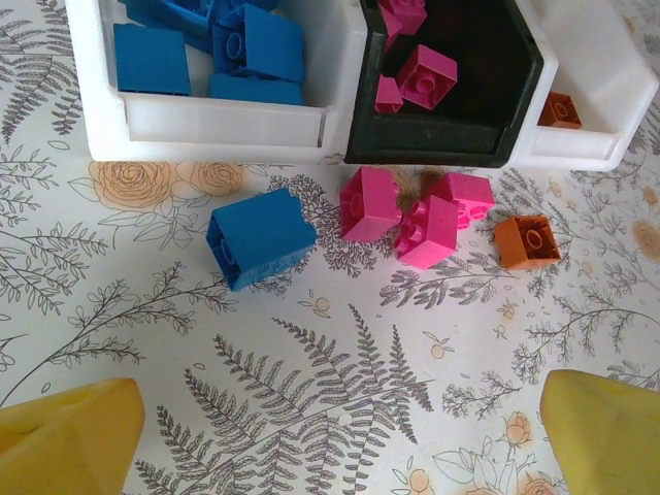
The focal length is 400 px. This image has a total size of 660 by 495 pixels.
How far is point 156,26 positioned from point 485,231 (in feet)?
0.787

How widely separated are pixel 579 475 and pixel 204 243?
0.571 ft

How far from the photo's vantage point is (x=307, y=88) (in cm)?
22.5

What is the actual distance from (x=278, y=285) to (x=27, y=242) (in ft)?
0.371

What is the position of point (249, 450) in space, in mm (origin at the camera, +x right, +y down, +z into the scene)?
(-37, 89, 176)

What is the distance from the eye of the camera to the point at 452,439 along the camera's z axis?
0.213 m

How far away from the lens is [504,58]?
0.247 metres

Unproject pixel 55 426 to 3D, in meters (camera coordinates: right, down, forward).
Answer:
(-0.049, 0.031, 0.070)

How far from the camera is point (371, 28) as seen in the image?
0.189m

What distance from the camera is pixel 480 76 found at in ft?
0.861

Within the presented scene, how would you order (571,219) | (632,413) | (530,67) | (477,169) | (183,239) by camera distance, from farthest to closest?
(571,219), (477,169), (530,67), (183,239), (632,413)

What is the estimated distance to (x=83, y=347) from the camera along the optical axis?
167 millimetres

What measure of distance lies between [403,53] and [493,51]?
80mm

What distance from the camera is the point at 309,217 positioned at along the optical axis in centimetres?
23.1

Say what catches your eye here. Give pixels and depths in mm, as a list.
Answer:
- loose blue lego (260,235): 181 mm

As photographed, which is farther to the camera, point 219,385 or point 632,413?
point 219,385

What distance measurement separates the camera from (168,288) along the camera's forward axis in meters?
0.188

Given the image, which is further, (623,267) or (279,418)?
(623,267)
